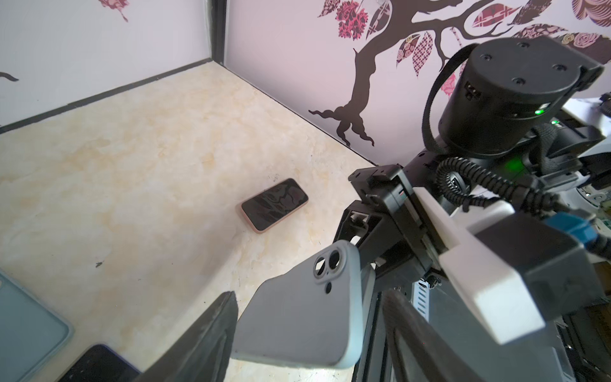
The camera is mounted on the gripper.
1. If the camera image were mistakenly flipped horizontally, would the bare black phone near (95, 364) appear to the right or left of the gripper?
Right
2. Measured horizontally, which side edge of the photo is a shorter distance from the bare black phone near (95, 364): right or left?
Left
